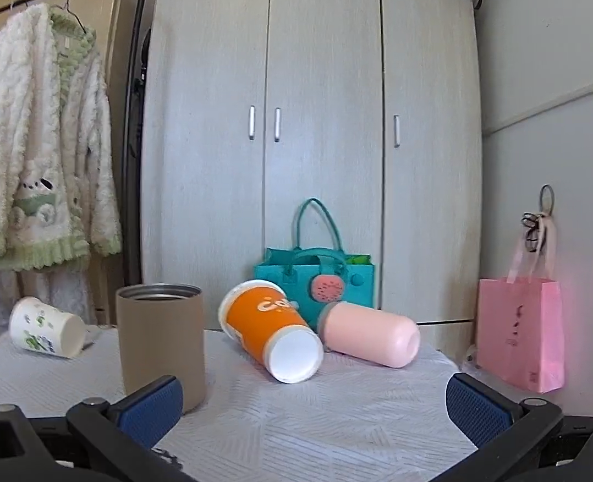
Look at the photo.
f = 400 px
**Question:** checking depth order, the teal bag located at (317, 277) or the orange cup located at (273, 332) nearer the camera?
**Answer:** orange cup

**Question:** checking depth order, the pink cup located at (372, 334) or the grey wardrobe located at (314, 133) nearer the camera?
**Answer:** pink cup

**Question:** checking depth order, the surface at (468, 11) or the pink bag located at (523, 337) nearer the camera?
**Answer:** pink bag located at (523, 337)

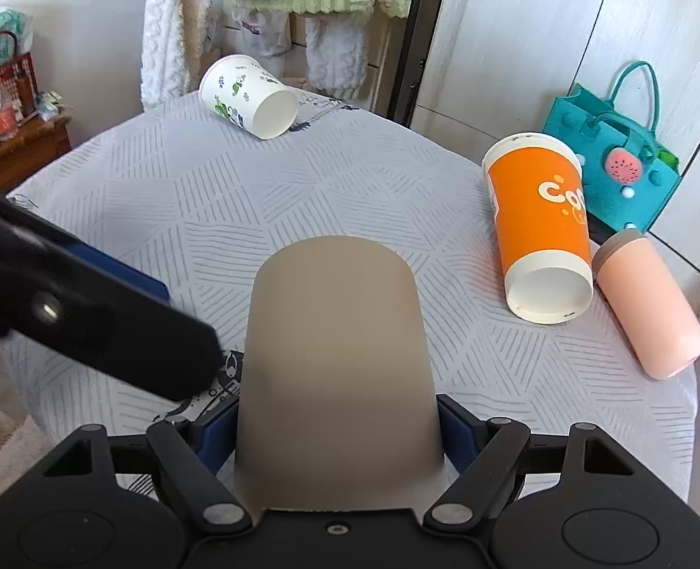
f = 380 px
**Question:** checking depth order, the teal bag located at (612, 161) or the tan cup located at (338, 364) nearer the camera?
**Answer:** tan cup

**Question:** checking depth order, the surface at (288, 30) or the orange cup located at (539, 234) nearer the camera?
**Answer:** orange cup located at (539, 234)

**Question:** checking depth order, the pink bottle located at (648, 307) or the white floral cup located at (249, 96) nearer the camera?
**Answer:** pink bottle

